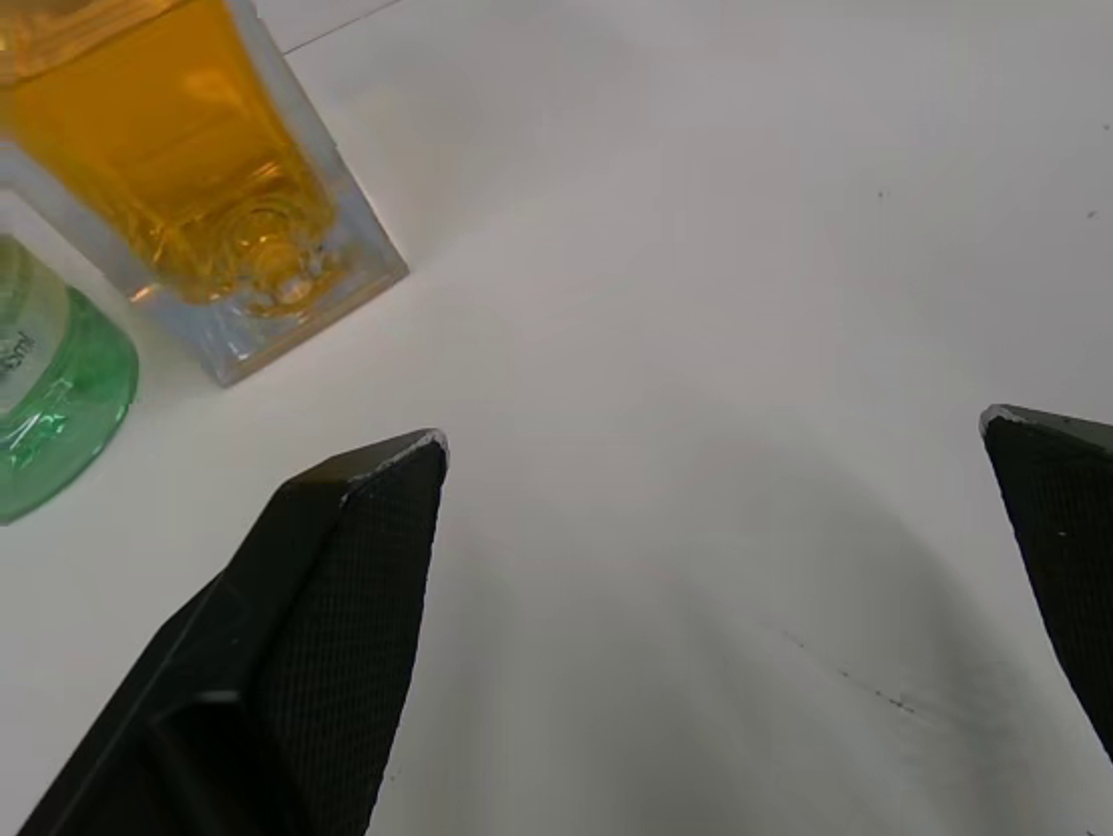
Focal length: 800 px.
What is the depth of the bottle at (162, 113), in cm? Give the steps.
Real span: about 4.5 cm
Opposite edges: (56, 177), (274, 48)
Span in the image = sqrt((274 - 56)^2 + (177 - 48)^2) = 253 px
Distance from the camera = focal length * real span / span in the image = 800 * 4.5 / 253 = 14.2 cm
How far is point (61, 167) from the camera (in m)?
0.137
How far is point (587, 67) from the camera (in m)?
0.232
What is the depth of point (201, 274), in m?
0.163
